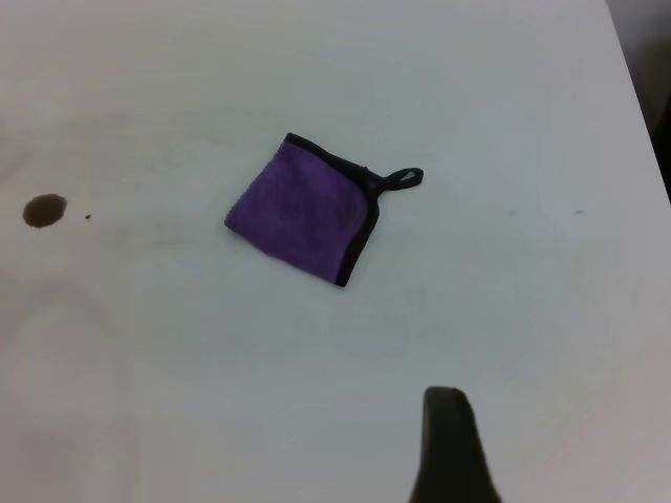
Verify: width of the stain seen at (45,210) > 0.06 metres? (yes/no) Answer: No.
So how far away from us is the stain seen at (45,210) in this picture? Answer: 555 millimetres.
